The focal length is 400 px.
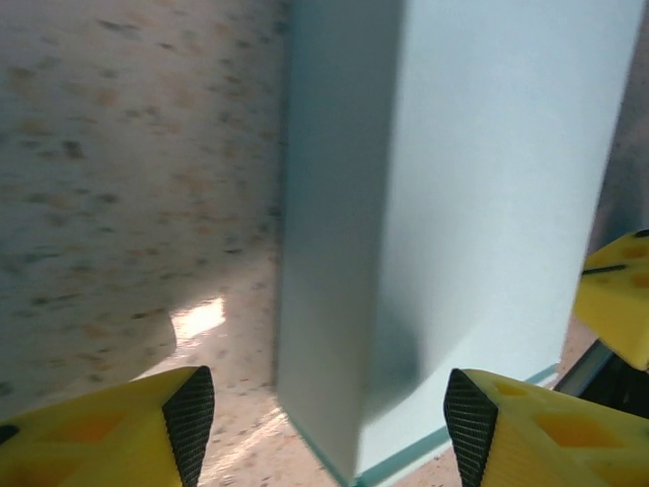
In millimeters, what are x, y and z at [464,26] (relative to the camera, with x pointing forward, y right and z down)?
(76, 27, -42)

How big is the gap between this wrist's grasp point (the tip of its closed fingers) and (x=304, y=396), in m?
0.020

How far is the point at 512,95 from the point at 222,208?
0.074 m

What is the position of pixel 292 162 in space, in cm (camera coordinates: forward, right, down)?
(10.4, -0.8, -2.1)

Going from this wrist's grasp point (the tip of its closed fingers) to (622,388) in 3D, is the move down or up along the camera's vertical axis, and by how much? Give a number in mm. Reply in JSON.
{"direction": "down", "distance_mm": 87}

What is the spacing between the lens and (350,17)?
8.1 centimetres

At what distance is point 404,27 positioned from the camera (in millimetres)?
69

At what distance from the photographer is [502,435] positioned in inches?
2.59

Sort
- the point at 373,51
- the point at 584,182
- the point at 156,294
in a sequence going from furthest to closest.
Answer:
the point at 584,182, the point at 156,294, the point at 373,51

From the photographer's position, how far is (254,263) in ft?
0.362

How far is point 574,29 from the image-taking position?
0.096m

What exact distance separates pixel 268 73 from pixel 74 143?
0.047 metres

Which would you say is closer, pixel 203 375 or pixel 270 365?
pixel 203 375

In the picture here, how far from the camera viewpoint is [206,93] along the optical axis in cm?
9.2

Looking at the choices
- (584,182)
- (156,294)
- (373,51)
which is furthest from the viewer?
(584,182)

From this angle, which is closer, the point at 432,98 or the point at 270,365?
the point at 432,98

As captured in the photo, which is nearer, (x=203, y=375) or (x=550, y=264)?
(x=203, y=375)

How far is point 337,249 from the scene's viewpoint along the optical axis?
0.091m

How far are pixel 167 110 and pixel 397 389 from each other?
0.083 m

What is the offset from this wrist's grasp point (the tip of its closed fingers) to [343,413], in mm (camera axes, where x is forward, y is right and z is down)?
(2, 3, 7)

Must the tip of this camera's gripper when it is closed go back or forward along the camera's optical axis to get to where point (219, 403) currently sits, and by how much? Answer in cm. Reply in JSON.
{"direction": "forward", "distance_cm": 2.2}

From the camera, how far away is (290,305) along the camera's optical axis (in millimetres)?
112

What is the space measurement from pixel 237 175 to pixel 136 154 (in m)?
0.024

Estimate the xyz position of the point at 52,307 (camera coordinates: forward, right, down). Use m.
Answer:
(0.084, -0.059, 0.014)

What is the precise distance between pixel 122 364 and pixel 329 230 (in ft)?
0.198

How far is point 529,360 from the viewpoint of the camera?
132mm
